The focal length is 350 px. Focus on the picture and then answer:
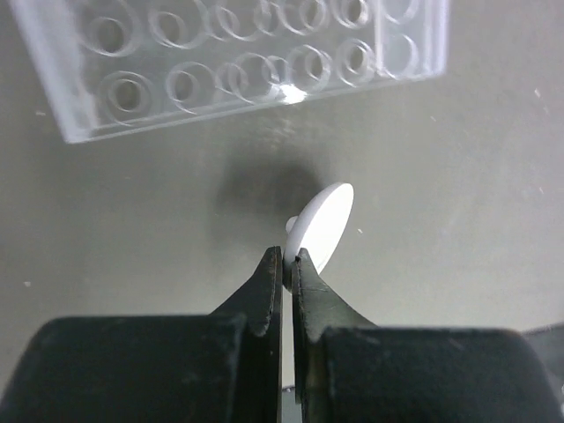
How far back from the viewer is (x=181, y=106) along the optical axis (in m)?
0.133

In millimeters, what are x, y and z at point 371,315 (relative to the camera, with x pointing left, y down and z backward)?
(-54, 66, -217)

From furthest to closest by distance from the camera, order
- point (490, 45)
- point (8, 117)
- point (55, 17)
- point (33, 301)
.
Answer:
point (490, 45)
point (33, 301)
point (8, 117)
point (55, 17)

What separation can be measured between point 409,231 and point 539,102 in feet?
0.388

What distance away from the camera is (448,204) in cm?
21.2

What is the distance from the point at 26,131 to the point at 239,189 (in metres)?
0.079

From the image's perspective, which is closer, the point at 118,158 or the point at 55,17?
the point at 55,17

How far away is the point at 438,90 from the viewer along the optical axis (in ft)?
0.590

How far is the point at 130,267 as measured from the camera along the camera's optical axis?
0.146m

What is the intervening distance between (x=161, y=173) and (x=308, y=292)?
8.1cm

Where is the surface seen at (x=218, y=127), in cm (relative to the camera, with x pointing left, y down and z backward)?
(2.8, -3.5, -14.2)

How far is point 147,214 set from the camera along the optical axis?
0.465 feet

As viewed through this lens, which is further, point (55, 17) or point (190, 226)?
point (190, 226)

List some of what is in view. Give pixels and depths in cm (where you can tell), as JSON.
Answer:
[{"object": "clear tube rack", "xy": [248, 62]}, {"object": "small white cup", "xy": [327, 215], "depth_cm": 14.2}]

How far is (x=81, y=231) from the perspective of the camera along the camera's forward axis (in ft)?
0.438

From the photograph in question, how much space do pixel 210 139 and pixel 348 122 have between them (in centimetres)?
6.7

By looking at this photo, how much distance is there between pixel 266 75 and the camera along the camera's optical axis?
14.1cm

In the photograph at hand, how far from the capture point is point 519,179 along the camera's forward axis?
0.232 meters
